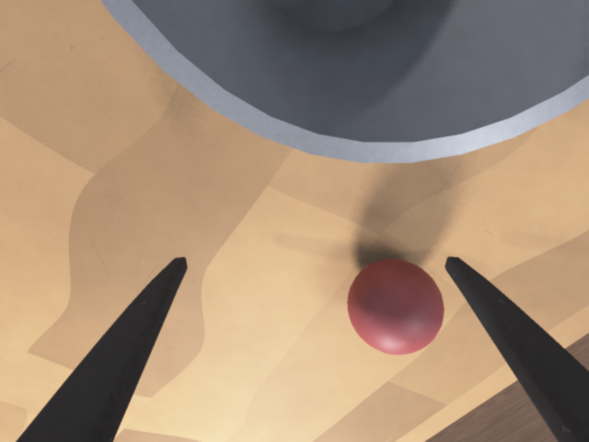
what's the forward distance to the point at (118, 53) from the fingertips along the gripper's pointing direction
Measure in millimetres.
26 mm
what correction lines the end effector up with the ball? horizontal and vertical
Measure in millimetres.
Right by 30 mm and down by 17 mm
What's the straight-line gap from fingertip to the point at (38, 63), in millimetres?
116 mm
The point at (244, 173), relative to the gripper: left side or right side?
Left
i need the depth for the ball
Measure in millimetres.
126 mm
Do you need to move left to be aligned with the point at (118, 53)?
Yes
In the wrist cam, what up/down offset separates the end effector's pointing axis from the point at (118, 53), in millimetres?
Up by 67 mm
